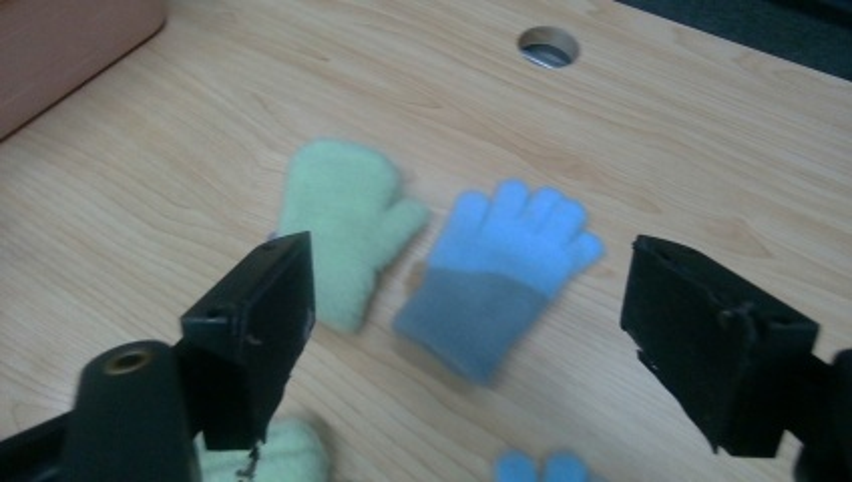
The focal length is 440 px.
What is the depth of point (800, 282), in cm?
25.3
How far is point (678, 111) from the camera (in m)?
0.316
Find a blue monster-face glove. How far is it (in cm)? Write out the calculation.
Position in the image: (515, 246)
Opposite edges: (441, 235), (545, 306)
Span in the image = √((545 − 441)² + (306 − 235)²) = 126 px
Physical span ≈ 7.1 cm
Distance from the camera = focal length × physical span ÷ span in the image = 440 × 7.1 ÷ 126 = 24.8 cm
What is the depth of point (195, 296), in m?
0.246
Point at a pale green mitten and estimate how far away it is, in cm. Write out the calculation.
Position in the image: (346, 205)
Opposite edges: (283, 195), (389, 262)
Span in the image = √((389 − 283)² + (262 − 195)²) = 125 px
Physical span ≈ 7.4 cm
Distance from the camera = focal length × physical span ÷ span in the image = 440 × 7.4 ÷ 125 = 26.0 cm
